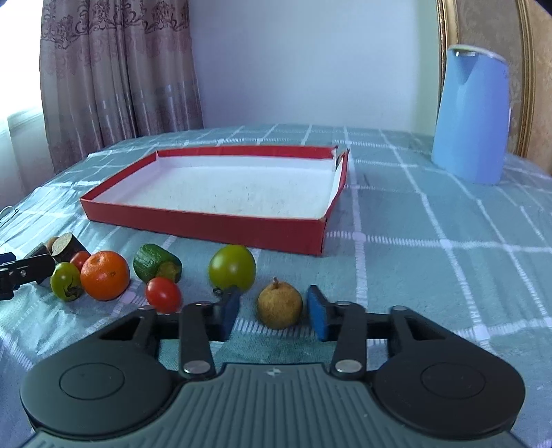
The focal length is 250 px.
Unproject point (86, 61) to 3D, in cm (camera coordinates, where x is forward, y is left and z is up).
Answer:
(66.8, 76.0, 68.6)

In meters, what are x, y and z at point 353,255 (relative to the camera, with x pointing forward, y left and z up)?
(0.208, -0.067, -0.021)

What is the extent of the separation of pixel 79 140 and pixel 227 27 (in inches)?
35.00

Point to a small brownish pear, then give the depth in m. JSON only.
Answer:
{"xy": [279, 305], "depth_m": 0.146}

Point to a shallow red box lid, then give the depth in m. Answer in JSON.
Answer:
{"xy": [207, 221], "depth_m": 0.218}

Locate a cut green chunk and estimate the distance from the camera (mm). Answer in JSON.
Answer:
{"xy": [157, 264], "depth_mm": 174}

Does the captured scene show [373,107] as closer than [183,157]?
No

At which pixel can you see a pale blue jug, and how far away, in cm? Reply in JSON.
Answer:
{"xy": [471, 117], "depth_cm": 29.2}

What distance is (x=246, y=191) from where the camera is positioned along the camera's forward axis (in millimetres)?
318

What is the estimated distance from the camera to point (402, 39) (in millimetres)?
710

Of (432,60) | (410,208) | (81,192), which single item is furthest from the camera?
(432,60)

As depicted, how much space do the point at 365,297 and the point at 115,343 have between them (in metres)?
0.158

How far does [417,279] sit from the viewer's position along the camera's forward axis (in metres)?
0.178

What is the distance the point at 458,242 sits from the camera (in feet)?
0.684

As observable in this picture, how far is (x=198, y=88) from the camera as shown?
4.144ft

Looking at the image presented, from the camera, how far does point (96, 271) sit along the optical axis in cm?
16.6

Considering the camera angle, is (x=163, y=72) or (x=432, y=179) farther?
(x=163, y=72)

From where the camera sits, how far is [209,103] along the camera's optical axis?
4.227 ft

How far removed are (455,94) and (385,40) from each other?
0.700 metres

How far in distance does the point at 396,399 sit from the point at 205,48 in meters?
1.512

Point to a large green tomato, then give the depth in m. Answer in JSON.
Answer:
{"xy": [233, 267], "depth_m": 0.170}

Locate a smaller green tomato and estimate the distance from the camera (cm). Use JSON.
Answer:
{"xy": [66, 281], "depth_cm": 16.5}

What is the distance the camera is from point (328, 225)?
246 mm
